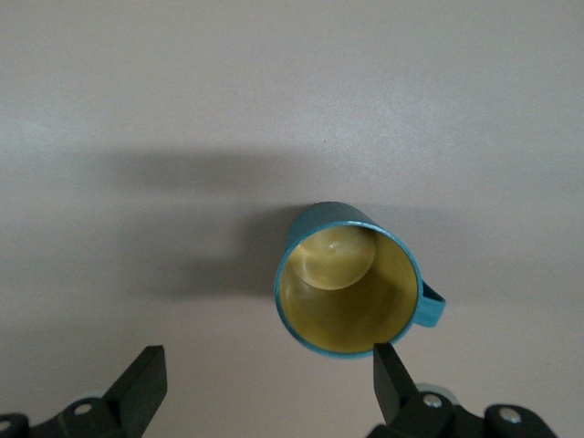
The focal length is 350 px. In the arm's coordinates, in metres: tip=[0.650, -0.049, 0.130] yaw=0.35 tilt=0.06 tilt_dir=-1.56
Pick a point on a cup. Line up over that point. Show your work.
Cup: pixel (351, 291)
Spot straight below the gripper: (276, 313)
Offset right in the picture ≈ 0.055 m
Offset up in the picture ≈ -0.017 m (measured in the arm's xy plane; from this camera angle, the point appears above the landing spot)
Picture right, in the arm's axes = (cos(yaw), sin(yaw)) = (cos(0.35), sin(0.35)) = (0.939, 0.343)
Picture up, in the arm's axes = (-sin(yaw), cos(yaw)) = (-0.343, 0.939)
Move = offset right · picture right + offset up · picture up = 0.055 · (0.939, 0.343) + (-0.017) · (-0.343, 0.939) = (0.057, 0.003) m
Target = tip + move = (0.650, -0.049) + (0.057, 0.003) = (0.707, -0.046) m
Distance to move = √(0.057² + 0.003²) = 0.057 m
Lined up already (within 0.02 m)? 0.057 ≥ 0.02, so no
